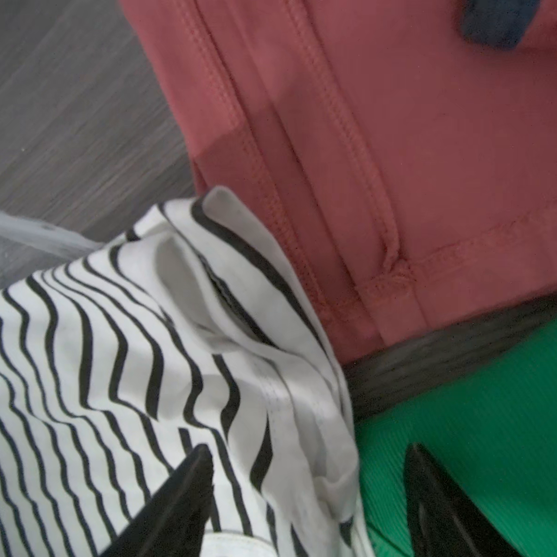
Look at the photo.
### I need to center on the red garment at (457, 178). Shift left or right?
Right.

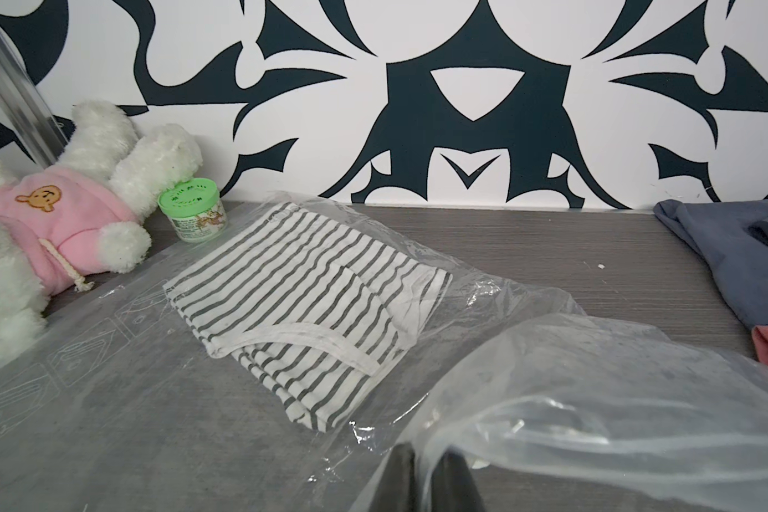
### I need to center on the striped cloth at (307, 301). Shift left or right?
Left.

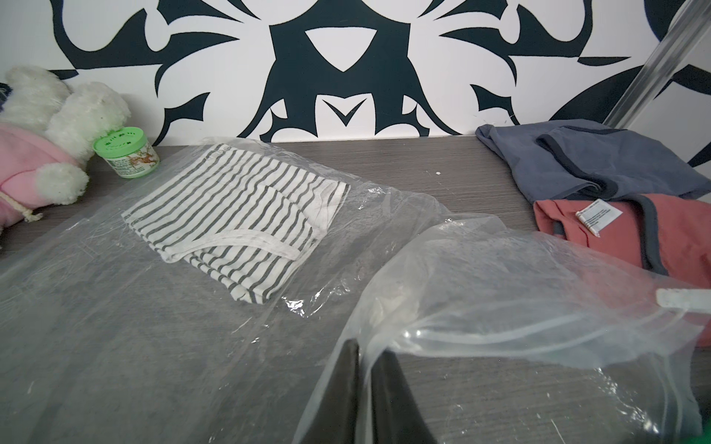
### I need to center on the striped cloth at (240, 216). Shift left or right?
Left.

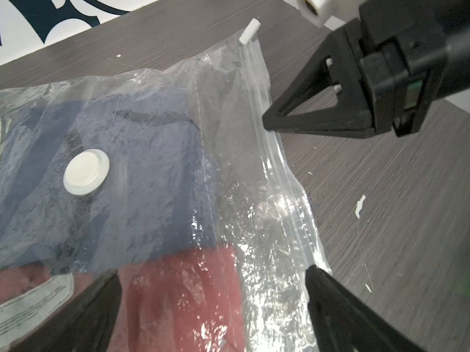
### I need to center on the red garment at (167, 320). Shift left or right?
Left.

